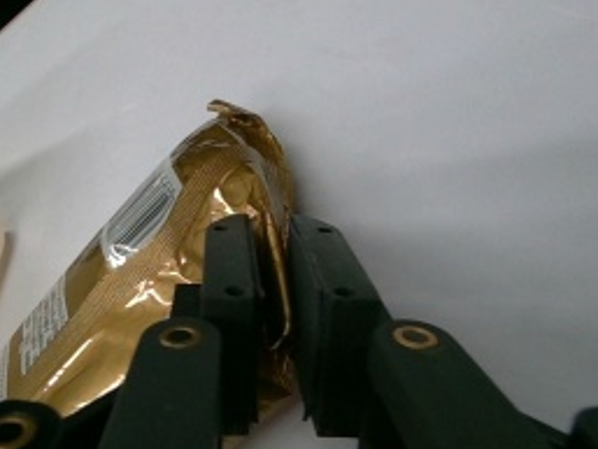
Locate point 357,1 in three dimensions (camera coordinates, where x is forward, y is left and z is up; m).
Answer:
(0.163, -0.017, 0.070)

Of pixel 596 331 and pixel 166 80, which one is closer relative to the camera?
pixel 596 331

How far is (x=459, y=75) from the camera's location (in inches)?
5.13

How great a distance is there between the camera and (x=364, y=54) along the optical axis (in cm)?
15.1

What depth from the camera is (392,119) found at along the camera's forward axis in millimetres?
136

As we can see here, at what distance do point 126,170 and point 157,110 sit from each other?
0.029 meters

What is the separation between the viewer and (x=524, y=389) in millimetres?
94

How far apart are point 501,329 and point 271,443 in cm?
5.5

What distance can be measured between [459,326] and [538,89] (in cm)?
5.4

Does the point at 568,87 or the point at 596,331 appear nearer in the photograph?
the point at 596,331

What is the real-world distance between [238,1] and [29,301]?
0.153m

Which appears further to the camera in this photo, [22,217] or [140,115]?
[22,217]

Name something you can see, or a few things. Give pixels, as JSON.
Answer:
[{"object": "crinkled gold foil packet", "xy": [131, 287]}]

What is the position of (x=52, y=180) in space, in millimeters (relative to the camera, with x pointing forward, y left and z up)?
(239, 123, 22)

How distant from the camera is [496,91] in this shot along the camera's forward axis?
123 mm

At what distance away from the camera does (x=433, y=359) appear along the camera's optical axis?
67mm

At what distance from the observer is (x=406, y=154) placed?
0.423 feet

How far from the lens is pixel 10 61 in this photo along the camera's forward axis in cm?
37.6
